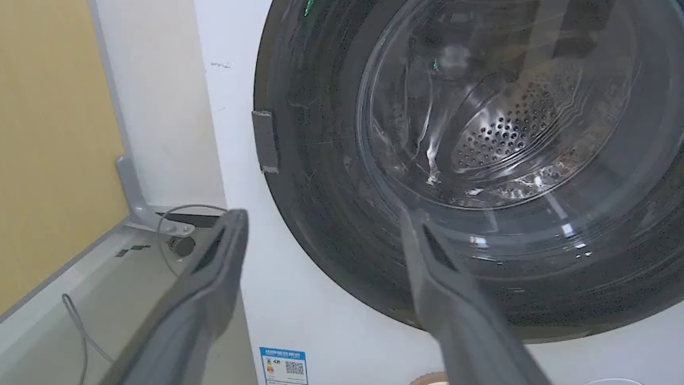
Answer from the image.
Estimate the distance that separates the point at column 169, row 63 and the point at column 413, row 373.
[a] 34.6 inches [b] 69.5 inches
a
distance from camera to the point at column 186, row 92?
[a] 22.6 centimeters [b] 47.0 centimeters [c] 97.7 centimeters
c
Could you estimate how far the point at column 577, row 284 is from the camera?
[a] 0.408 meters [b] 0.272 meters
a
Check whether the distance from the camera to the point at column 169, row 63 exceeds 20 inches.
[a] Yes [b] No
a
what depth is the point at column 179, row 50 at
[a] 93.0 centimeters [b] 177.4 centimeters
a
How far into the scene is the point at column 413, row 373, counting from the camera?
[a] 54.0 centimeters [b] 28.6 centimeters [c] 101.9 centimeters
a
